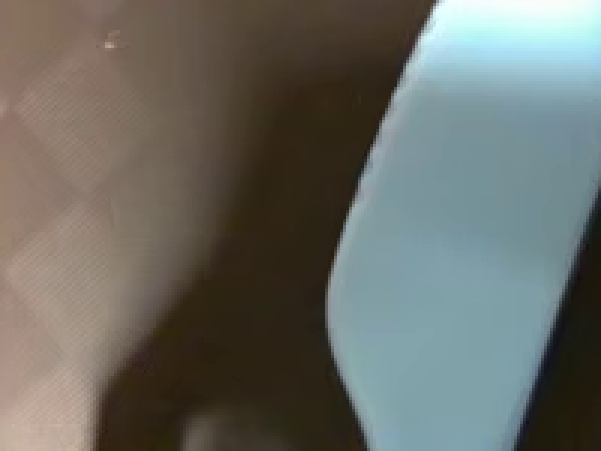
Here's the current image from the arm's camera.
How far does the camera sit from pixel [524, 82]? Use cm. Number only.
9.2
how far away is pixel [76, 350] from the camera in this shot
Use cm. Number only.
10.7
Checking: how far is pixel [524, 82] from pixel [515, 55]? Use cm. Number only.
0.3
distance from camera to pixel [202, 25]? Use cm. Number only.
10.1
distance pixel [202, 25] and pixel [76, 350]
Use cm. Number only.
3.7
